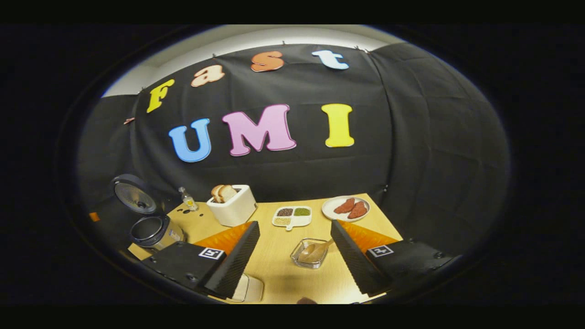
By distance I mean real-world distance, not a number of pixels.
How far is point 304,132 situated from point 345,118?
22.6cm

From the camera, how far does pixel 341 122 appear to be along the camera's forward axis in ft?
1.95

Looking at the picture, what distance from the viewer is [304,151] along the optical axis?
664mm

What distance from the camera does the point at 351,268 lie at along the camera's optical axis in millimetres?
75

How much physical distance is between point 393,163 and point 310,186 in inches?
21.07

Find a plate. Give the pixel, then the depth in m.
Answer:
(346, 208), 0.536 m

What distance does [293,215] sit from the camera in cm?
55.4

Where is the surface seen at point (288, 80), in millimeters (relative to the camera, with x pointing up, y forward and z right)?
(518, 505, -21)

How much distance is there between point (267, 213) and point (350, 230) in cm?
53.2

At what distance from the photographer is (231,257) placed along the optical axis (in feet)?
0.23

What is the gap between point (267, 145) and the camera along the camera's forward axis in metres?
0.65

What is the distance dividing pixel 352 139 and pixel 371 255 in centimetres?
67.2

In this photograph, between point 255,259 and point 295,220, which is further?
point 295,220

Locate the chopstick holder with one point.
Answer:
(311,252)

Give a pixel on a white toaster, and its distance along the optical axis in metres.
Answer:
(232, 205), 0.476 metres

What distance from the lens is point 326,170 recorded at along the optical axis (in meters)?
0.70

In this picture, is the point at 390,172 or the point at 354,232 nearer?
the point at 354,232

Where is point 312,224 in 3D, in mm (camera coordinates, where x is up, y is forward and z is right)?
(-210, 490, 74)

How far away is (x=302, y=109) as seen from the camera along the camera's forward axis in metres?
0.57

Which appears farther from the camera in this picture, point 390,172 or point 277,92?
point 390,172
